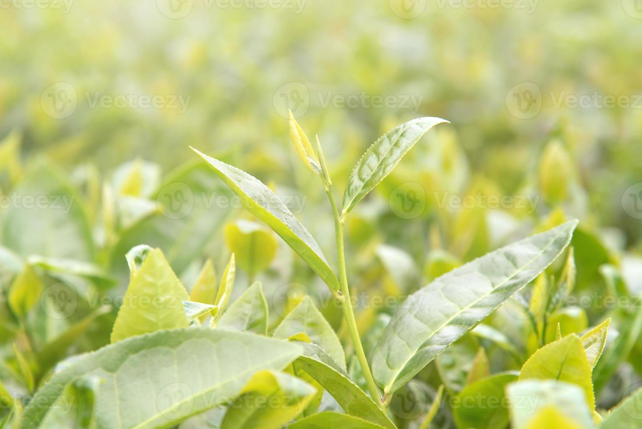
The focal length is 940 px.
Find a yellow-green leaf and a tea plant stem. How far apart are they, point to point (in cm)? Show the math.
Yellow-green leaf: pixel (275, 216), depth ≈ 22.0 cm
Tea plant stem: pixel (348, 303), depth ≈ 22.9 cm
Gap in the image plane ≈ 2.7 cm
Depth gap = 22.9 − 22.0 = 0.9 cm
Distance = √(gap in the image plane² + depth gap²) = √(2.7² + 0.9²) = 2.8 cm
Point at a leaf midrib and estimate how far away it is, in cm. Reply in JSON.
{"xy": [470, 306], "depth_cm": 24.0}
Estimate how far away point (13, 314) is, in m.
0.304
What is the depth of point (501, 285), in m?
0.241
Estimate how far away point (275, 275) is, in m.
0.324
